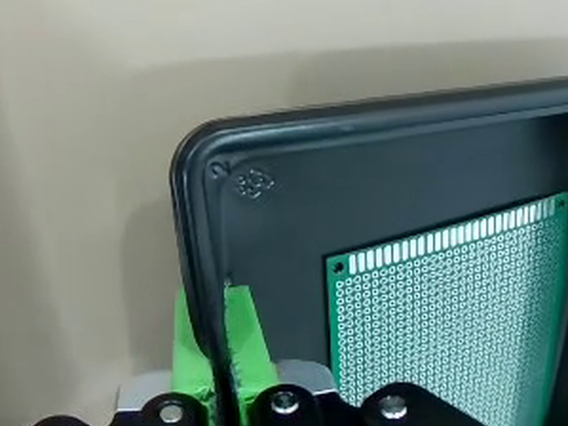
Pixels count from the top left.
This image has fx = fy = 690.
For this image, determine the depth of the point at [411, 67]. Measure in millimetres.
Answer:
I'd say 162 mm.
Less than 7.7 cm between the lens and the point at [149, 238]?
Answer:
No
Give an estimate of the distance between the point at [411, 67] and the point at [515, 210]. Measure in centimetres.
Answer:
Best guess: 4.9 cm.
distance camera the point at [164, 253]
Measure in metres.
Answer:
The camera is 0.162 m from the point at [164, 253].
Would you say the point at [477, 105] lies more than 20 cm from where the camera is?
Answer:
No
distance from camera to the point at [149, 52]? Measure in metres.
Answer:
Around 0.142 m.
